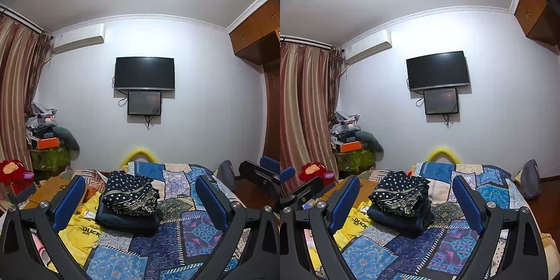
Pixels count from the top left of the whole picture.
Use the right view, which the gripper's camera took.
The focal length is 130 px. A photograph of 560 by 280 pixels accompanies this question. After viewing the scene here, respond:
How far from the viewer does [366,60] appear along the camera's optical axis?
1705 millimetres

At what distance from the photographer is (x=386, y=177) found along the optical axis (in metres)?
0.590

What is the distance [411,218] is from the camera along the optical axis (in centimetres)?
44.6

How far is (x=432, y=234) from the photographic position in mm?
426

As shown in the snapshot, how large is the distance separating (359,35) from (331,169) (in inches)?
86.06

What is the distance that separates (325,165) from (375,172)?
903mm

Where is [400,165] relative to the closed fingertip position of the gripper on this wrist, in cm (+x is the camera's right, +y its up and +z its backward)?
(-26.5, -32.2, -173.8)

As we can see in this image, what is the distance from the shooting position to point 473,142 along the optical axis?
1510 mm

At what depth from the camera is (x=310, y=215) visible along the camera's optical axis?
0.196ft

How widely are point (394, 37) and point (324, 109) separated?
4.951 ft

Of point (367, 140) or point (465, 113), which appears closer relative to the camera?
point (465, 113)

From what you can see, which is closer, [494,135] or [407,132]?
[494,135]

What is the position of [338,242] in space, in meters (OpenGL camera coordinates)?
(-0.305, -0.404, -0.329)

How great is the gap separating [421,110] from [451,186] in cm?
108.7

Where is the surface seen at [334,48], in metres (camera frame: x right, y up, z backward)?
(-1.440, 1.647, -1.560)

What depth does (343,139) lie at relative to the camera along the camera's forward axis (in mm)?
1532

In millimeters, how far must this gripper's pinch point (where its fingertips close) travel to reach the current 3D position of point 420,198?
396

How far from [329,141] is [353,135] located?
1.486 ft

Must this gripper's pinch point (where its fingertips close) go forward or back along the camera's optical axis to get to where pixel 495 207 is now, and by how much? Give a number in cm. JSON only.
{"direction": "back", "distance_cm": 4.3}

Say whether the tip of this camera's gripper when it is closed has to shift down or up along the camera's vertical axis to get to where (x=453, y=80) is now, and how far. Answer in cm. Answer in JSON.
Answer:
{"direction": "up", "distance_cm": 70.5}

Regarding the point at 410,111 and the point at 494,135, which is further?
the point at 410,111

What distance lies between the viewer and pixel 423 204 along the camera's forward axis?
1.699ft

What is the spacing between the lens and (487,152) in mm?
1476

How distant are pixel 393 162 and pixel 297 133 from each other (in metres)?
1.430

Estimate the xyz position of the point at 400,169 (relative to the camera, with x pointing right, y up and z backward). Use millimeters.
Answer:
(-267, -426, -1873)
